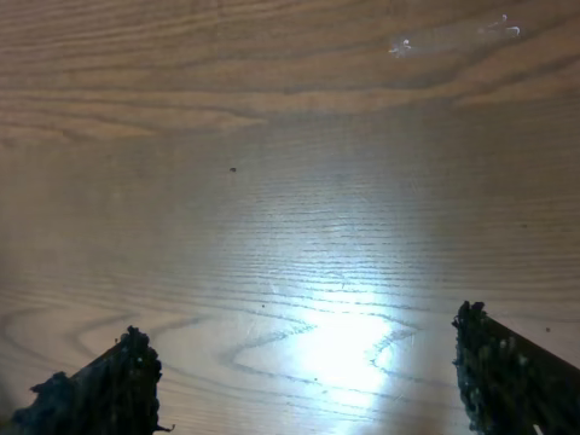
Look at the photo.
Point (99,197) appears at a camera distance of 38.3 cm.
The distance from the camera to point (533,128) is 26.7 cm.
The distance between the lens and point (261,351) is 37.9 cm.
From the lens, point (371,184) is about 30.7 cm away.
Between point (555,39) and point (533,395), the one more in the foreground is point (533,395).
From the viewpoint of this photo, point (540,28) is 25.1 cm away.
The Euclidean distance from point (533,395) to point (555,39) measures 26.9 cm.
